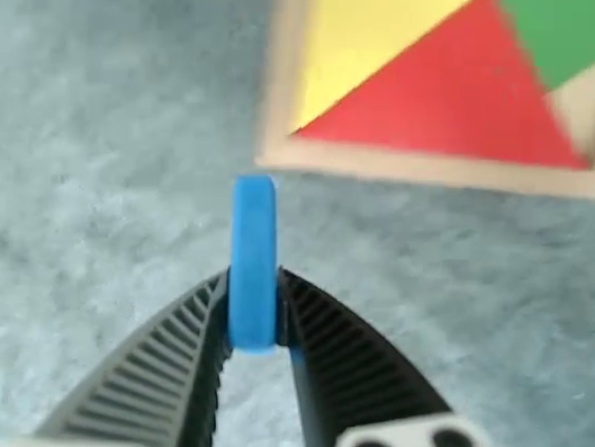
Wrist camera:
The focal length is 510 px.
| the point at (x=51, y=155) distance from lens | 17.1 cm |
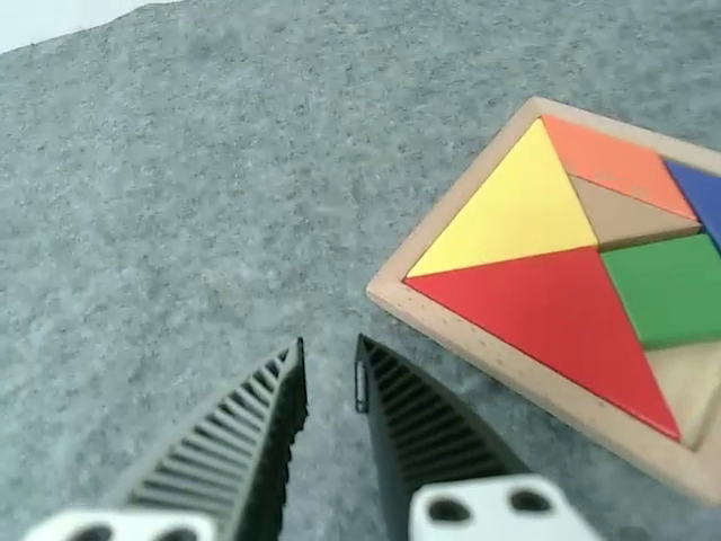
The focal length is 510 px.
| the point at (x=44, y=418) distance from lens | 19.3 cm |
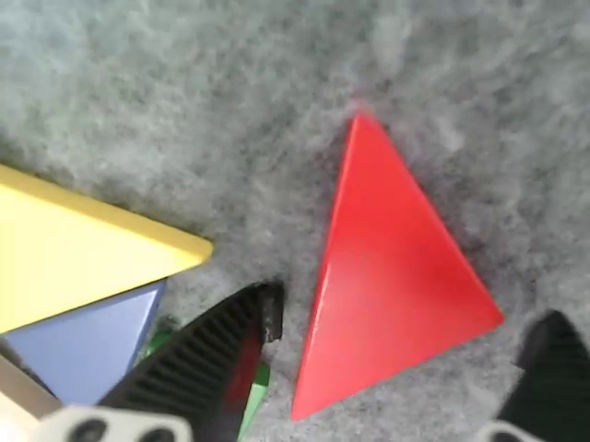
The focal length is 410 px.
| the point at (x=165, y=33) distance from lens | 8.5 cm |
